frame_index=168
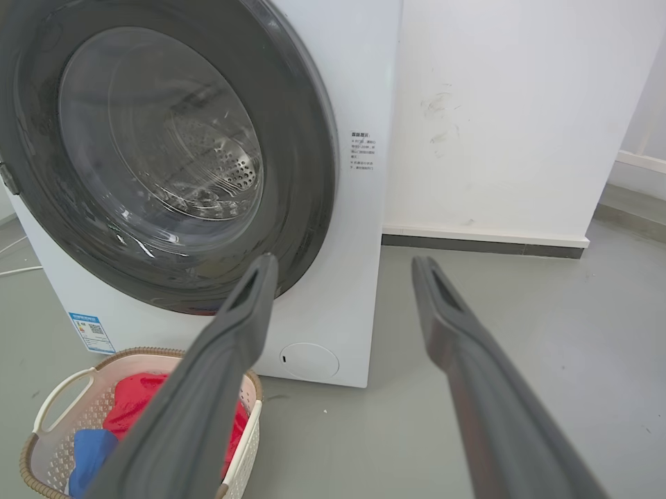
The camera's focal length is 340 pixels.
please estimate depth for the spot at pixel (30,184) About 0.484 m.
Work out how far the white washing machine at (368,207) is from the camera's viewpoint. About 0.457 m.
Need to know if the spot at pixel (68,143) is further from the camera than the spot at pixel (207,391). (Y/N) Y.
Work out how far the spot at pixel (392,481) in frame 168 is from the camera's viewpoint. About 0.553 m.
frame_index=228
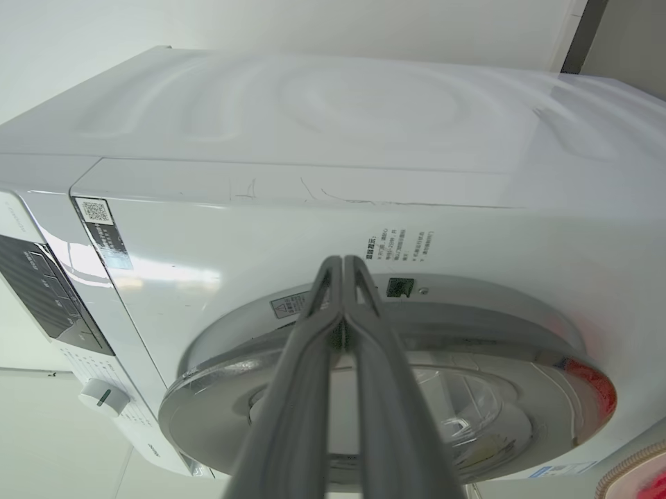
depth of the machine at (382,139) About 0.322 m.
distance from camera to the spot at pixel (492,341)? About 0.233 m.
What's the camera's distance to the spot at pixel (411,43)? About 0.681 m.
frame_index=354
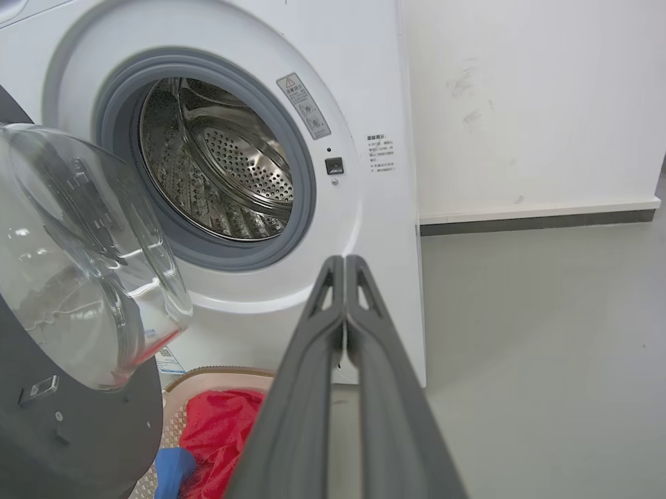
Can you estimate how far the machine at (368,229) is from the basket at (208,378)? About 0.417 m.
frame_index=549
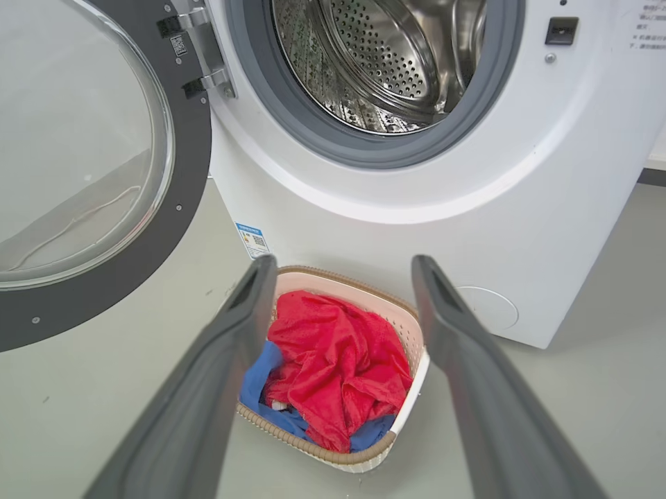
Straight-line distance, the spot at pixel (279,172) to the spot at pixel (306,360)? About 0.298 m.
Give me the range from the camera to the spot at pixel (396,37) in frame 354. About 0.334 m.
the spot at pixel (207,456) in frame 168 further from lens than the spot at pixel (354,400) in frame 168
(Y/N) N.
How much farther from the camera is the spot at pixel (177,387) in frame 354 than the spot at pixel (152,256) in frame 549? 0.135 m.
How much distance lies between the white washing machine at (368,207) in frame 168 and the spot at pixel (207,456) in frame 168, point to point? About 0.411 m.
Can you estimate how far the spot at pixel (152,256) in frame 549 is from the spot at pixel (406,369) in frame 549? About 0.407 m.
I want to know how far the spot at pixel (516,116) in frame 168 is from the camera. About 0.902 m.
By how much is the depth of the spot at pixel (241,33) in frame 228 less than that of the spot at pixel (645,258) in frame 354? 0.177 m.
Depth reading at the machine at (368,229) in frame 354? About 0.467 m.
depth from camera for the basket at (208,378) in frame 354 About 0.631 m.
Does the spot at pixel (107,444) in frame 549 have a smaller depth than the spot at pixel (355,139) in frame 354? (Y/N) N.
